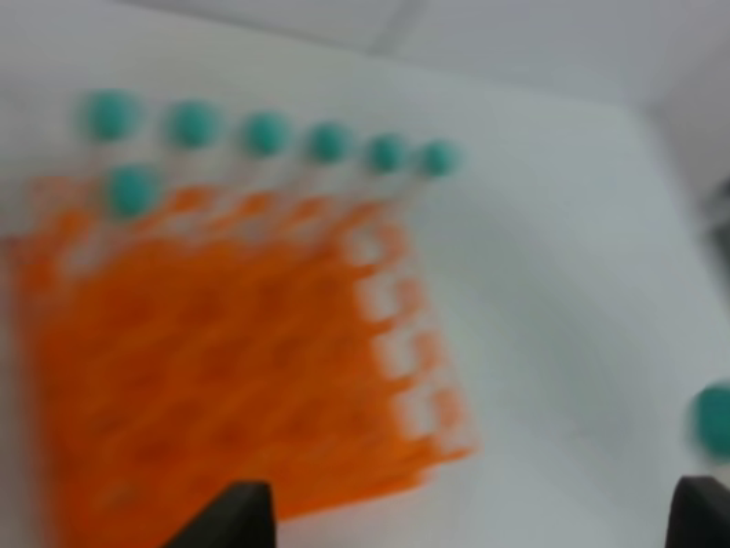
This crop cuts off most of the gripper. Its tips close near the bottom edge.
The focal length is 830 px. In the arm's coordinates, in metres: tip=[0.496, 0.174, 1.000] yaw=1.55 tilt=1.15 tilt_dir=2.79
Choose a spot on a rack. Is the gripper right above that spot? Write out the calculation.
Rack: pixel (208, 358)
Spot straight below the gripper: below the image
Error right in the image ≈ 0.033 m
Error up in the image ≈ 0.189 m
Image right, in the arm's axes = (cos(yaw), sin(yaw)) = (cos(1.55), sin(1.55)) = (0.021, 1.000)
Image up, in the arm's axes = (-sin(yaw), cos(yaw)) = (-1.000, 0.021)
Move = error right × image right + error up × image up = 0.033 × (0.021, 1.000) + 0.189 × (-1.000, 0.021) = (-0.188, 0.037) m
Target = tip + move = (0.496, 0.174) + (-0.188, 0.037) = (0.308, 0.211) m
Distance to move = √((-0.188)² + 0.037²) = 0.192 m
Lined up (within 0.02 m)? 0.192 ≥ 0.02, so no
